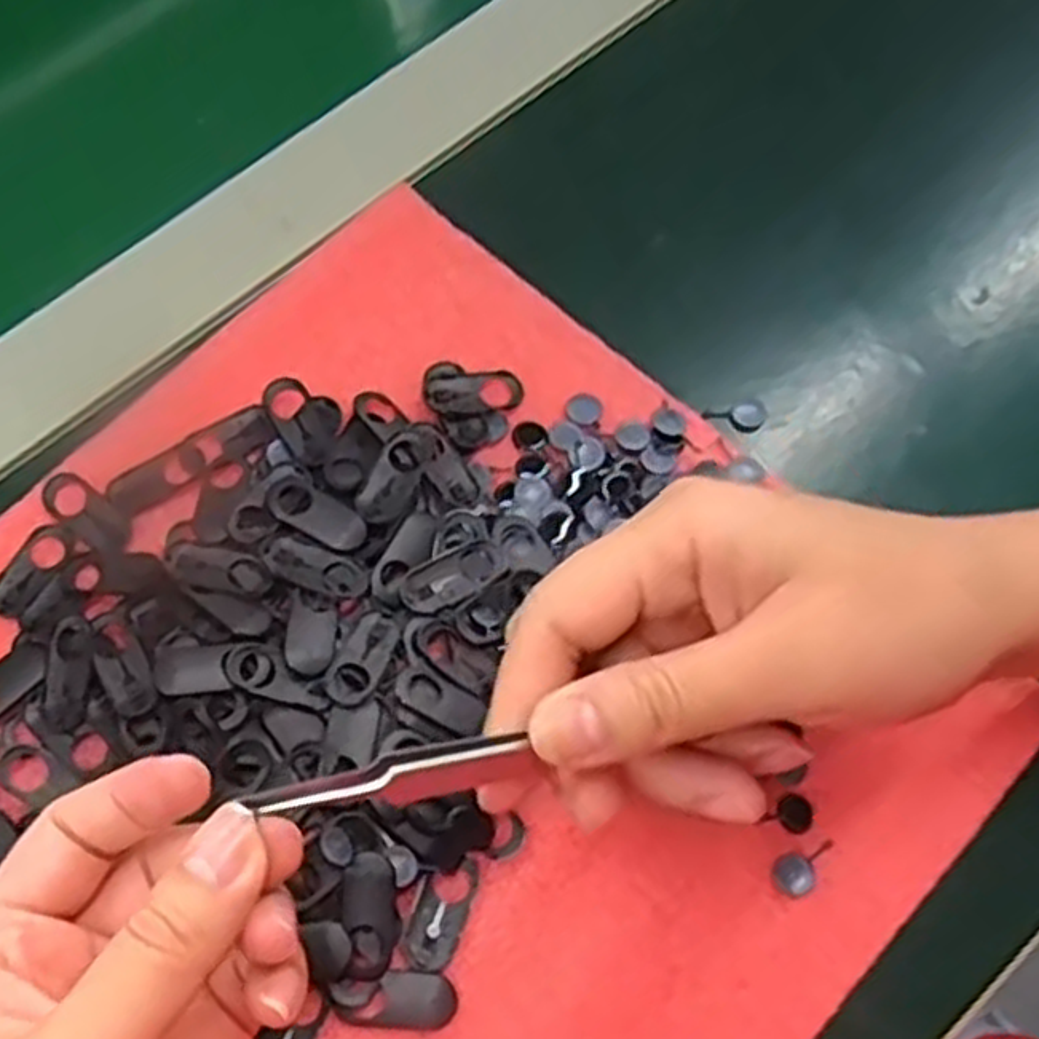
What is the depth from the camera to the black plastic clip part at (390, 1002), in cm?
28.6
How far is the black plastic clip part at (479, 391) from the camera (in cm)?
34.5
